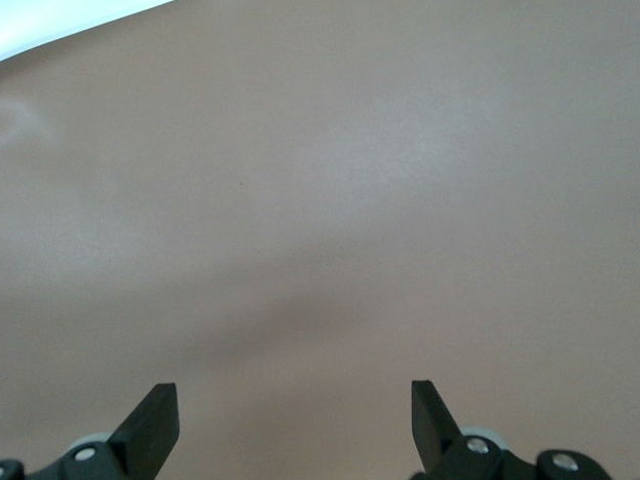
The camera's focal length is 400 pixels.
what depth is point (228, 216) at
Approximately 61.4 cm.
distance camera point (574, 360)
Approximately 60.5 cm.
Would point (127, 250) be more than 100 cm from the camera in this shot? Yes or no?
No.
